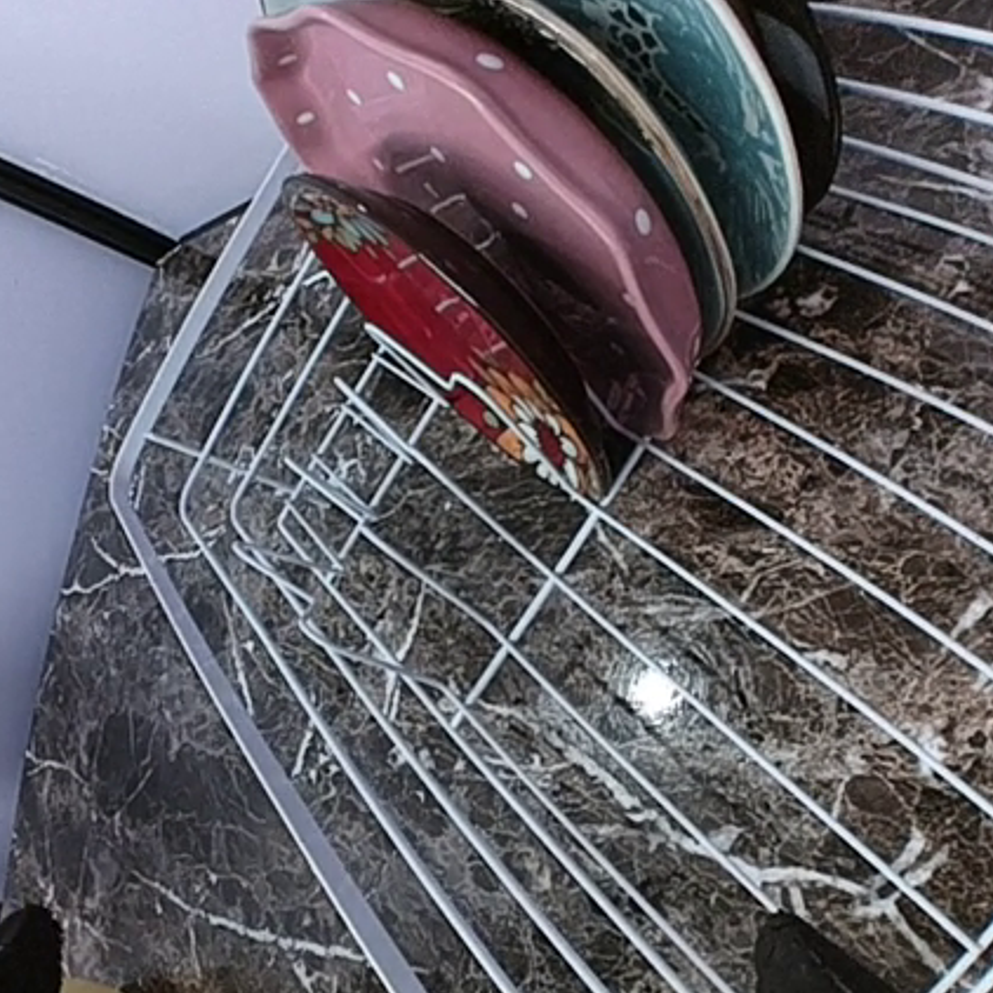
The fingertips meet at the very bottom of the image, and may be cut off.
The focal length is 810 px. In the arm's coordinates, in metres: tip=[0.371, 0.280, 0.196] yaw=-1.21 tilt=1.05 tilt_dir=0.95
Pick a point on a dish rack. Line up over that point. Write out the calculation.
Dish rack: at (794, 676)
Spot straight below the gripper: (818, 877)
Offset right in the picture ~ -0.002 m
Offset up in the picture ~ 0.066 m
Picture right, in the arm's axes = (cos(yaw), sin(yaw)) = (cos(-1.21), sin(-1.21)) = (0.353, -0.936)
Picture up, in the arm's axes = (-sin(yaw), cos(yaw)) = (0.936, 0.353)
Move = offset right * picture right + offset up * picture up = -0.002 * (0.353, -0.936) + 0.066 * (0.936, 0.353) = (0.061, 0.025) m
Target = tip + move = (0.371, 0.280) + (0.061, 0.025) = (0.432, 0.305) m
Length of the move = sqrt(0.061**2 + 0.025**2) = 0.066 m
Lined up already (within 0.02 m)? 0.066 >= 0.02, so no
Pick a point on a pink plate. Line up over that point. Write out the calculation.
Pink plate: at (391, 100)
Spot straight below the gripper: (818, 877)
Offset right in the picture ~ -0.041 m
Offset up in the picture ~ 0.232 m
Picture right, in the arm's axes = (cos(yaw), sin(yaw)) = (cos(-1.21), sin(-1.21)) = (0.353, -0.936)
Picture up, in the arm's axes = (-sin(yaw), cos(yaw)) = (0.936, 0.353)
Move = offset right * picture right + offset up * picture up = -0.041 * (0.353, -0.936) + 0.232 * (0.936, 0.353) = (0.203, 0.120) m
Target = tip + move = (0.371, 0.280) + (0.203, 0.120) = (0.574, 0.400) m
Length of the move = sqrt(0.203**2 + 0.120**2) = 0.236 m
Lined up already (within 0.02 m)? 0.236 >= 0.02, so no
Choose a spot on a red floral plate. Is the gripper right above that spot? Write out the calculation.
Red floral plate: at (438, 271)
Spot straight below the gripper: (818, 877)
Offset right in the picture ~ -0.031 m
Offset up in the picture ~ 0.156 m
Picture right, in the arm's axes = (cos(yaw), sin(yaw)) = (cos(-1.21), sin(-1.21)) = (0.353, -0.936)
Picture up, in the arm's axes = (-sin(yaw), cos(yaw)) = (0.936, 0.353)
Move = offset right * picture right + offset up * picture up = -0.031 * (0.353, -0.936) + 0.156 * (0.936, 0.353) = (0.135, 0.084) m
Target = tip + move = (0.371, 0.280) + (0.135, 0.084) = (0.506, 0.364) m
Length of the move = sqrt(0.135**2 + 0.084**2) = 0.159 m
Lined up (within 0.02 m)? 0.159 >= 0.02, so no
